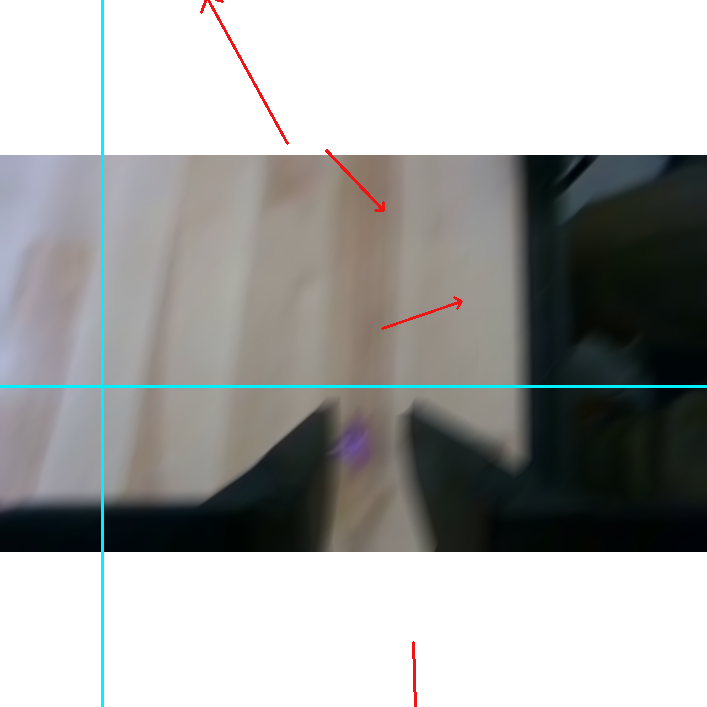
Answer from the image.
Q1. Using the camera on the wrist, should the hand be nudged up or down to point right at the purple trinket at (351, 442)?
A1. down

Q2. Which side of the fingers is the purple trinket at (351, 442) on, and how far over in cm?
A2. left by 0.3

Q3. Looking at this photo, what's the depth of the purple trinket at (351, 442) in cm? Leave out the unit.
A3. 17.7

